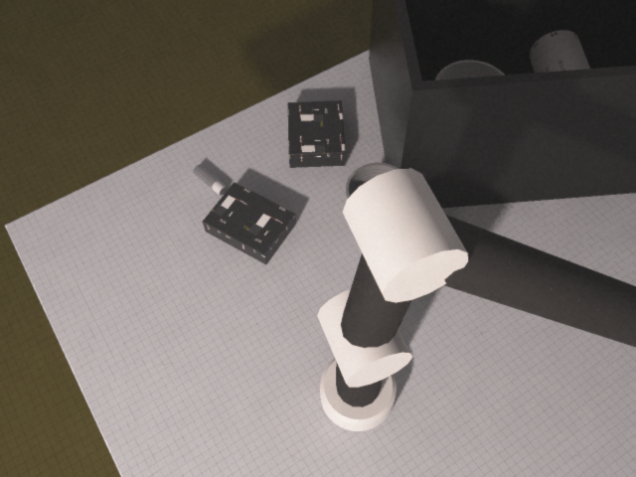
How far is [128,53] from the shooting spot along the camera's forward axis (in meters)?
2.020

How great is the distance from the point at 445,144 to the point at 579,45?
0.307 m

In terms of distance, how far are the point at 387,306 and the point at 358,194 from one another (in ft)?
0.302

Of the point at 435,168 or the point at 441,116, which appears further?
the point at 435,168

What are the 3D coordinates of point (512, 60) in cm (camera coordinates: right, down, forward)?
(27.6, -25.3, 96.0)

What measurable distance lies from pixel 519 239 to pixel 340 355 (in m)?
0.358

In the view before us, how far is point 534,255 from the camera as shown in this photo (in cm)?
46.8

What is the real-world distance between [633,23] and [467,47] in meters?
0.229

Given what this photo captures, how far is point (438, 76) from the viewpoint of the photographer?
0.819 meters

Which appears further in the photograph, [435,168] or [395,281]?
[435,168]

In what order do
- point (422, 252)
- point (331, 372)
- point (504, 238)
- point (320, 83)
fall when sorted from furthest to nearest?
1. point (320, 83)
2. point (331, 372)
3. point (504, 238)
4. point (422, 252)

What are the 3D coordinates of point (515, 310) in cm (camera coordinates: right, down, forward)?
(22.5, 8.2, 77.3)

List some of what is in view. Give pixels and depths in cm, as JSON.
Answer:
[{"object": "battery", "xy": [210, 180], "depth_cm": 85.2}]

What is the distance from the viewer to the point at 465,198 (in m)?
0.827

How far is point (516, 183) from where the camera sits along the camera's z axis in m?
0.807

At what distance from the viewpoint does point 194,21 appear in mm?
2082

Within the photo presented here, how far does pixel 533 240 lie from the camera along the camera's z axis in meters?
0.817

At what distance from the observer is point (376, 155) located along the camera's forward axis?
0.885m
